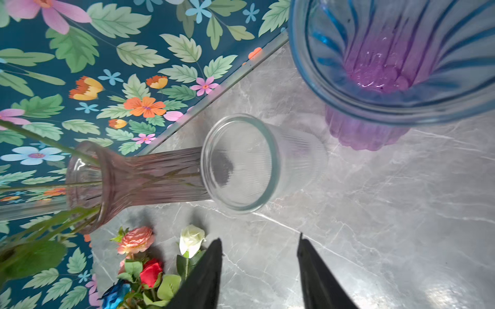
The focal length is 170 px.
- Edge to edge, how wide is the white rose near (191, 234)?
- 4.6 centimeters wide.
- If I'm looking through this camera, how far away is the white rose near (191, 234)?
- Maybe 35.8 centimeters.
